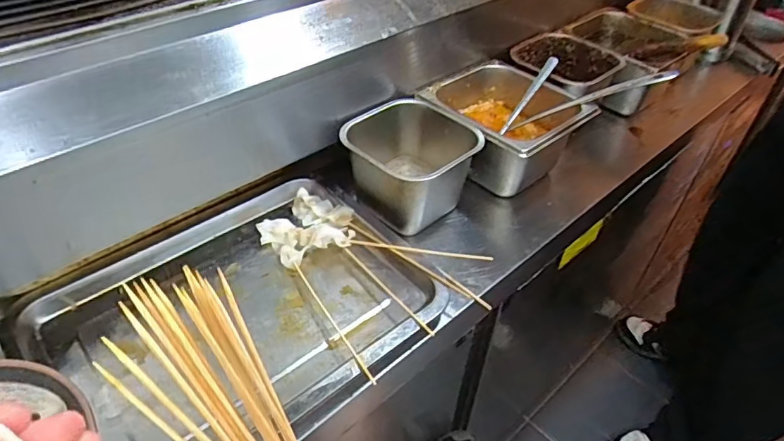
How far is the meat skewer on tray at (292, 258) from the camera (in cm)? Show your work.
Edges: (256, 228), (375, 378)
True size ~ 18.9 cm
Apparent size = sqrt((375 - 256)**2 + (378 - 228)**2) = 191 px
Focal length ~ 530 px
Depth = focal length * true size / apparent size = 530 * 18.9 / 191 = 52.4 cm
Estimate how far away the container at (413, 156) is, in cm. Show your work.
Edges: (366, 201), (476, 128)
True size ~ 15.5 cm
Apparent size = sqrt((476 - 366)**2 + (201 - 128)**2) = 132 px
Depth = focal length * true size / apparent size = 530 * 15.5 / 132 = 62.2 cm
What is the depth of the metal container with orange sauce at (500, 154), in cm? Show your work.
Edges: (471, 180), (594, 104)
True size ~ 18.5 cm
Apparent size = sqrt((594 - 471)**2 + (180 - 104)**2) = 145 px
Depth = focal length * true size / apparent size = 530 * 18.5 / 145 = 67.6 cm
